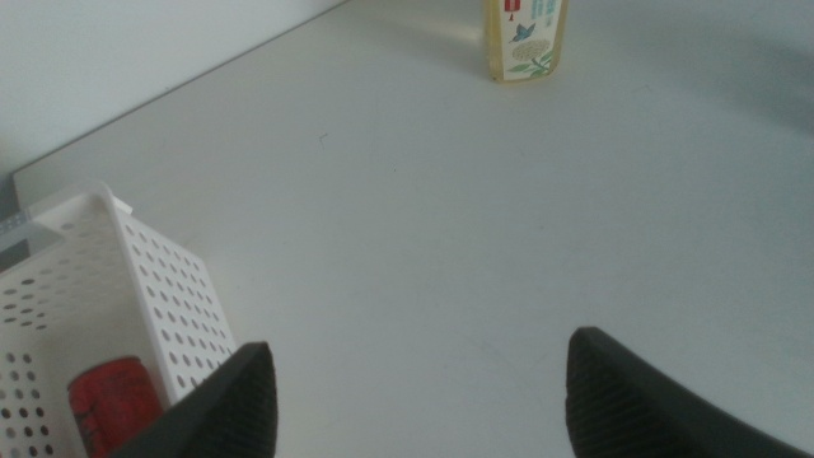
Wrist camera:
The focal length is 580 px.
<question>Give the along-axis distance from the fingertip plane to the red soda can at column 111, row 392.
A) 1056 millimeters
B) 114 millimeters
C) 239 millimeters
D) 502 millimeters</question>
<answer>C</answer>
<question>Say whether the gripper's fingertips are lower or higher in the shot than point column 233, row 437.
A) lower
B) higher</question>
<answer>B</answer>
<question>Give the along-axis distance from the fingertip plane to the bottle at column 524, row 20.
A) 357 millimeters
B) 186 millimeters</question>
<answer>A</answer>
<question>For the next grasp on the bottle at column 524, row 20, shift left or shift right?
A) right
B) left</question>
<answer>A</answer>
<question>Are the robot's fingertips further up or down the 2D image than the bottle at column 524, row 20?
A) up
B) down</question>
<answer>B</answer>
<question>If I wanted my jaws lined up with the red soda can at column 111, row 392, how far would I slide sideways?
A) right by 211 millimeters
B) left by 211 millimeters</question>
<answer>B</answer>
